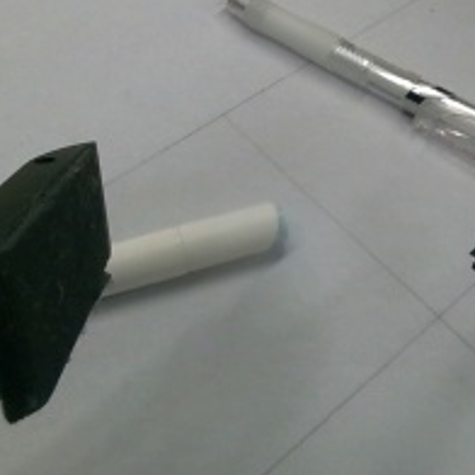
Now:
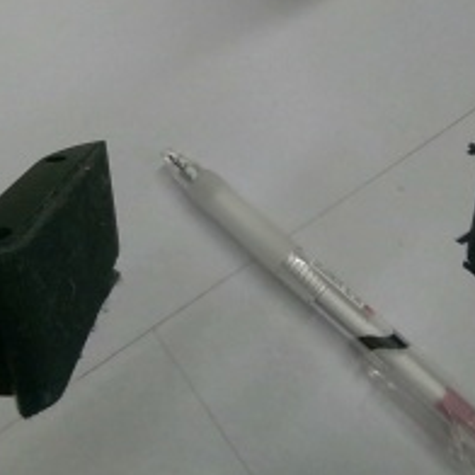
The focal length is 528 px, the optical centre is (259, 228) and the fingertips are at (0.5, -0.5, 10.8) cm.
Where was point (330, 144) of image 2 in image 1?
out of view
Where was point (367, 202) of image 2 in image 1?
[403, 20]
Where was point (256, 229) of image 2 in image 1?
[306, 35]
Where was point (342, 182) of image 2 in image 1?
[379, 9]
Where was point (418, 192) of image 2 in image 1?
[449, 11]
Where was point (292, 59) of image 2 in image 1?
out of view
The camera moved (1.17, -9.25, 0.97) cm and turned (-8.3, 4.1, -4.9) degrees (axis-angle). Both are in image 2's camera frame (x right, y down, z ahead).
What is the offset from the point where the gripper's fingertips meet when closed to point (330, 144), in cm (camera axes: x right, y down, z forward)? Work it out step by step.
Match in image 1: out of view, so can't triangulate
Depth ~ 18.6 cm
Right of the camera = (x - centre x) * depth / focal length = (330 - 259) * 18.6 / 528 = 2.5 cm
Down from the camera = (y - centre y) * depth / focal length = (144 - 228) * 18.6 / 528 = -3.0 cm
Offset = (right, down, depth) - fingertips = (2.5, -3.0, 18.6) - (0.5, -0.5, 10.8) = (2.0, -2.5, 7.8) cm
Would closing now pinch that exact spot? no
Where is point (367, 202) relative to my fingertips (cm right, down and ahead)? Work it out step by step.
Match in image 1: (403, 20)
Lens distortion: small
Without the rotation = (403, 20) rotated by (8.3, -4.1, 4.9) degrees = (393, -57)
Disparity in y = -57 - 202 = -259 px
Pixels from centre = -57 - 228 = -285 px
Depth = (focal length * move down - pixels from centre * move ahead) / disparity = (528 * (-9.25) - (-285) * 0.97) / (-259) = (-4884 - (-276.45)) / (-259) = -4607.55 / (-259) = 17.8 cm
Right of the camera = (x - centre x) * depth / focal length = (367 - 259) * 17.8 / 528 = 3.6 cm
Down from the camera = (y - centre y) * depth / focal length = (202 - 228) * 17.8 / 528 = -0.9 cm
Offset = (right, down, depth) - fingertips = (3.6, -0.9, 17.8) - (0.5, -0.5, 10.8) = (3.1, -0.4, 7.0) cm
Would closing now pinch that exact spot? no
